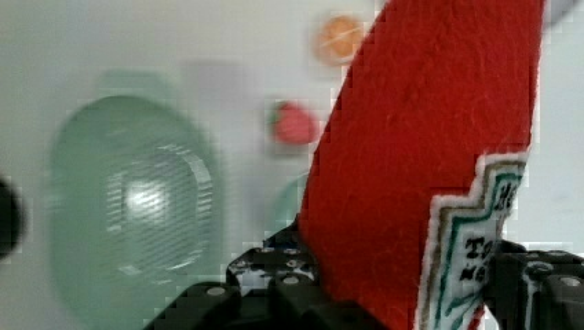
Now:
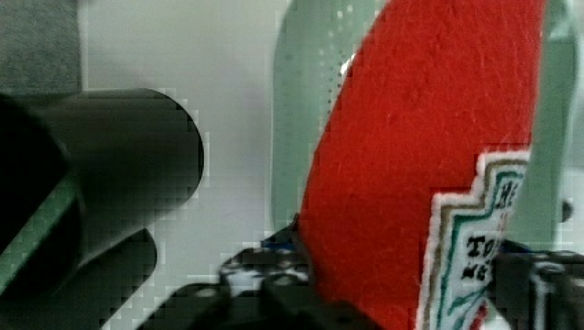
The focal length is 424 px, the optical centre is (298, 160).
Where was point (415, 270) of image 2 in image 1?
moved
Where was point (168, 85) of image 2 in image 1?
hidden
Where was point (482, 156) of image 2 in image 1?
moved
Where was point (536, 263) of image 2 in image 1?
on the gripper
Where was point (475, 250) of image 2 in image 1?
moved
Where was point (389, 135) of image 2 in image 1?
moved
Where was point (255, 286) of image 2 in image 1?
moved
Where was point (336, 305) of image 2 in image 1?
on the gripper
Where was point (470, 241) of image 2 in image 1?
moved
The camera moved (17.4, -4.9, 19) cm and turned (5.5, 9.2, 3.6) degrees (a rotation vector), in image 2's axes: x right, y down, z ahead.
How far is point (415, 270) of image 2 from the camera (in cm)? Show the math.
In image 1: it moved, so can't triangulate
Estimated depth ≈ 12.5 cm
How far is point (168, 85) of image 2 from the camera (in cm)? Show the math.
In image 1: hidden, so can't triangulate
Estimated depth ≈ 32.3 cm
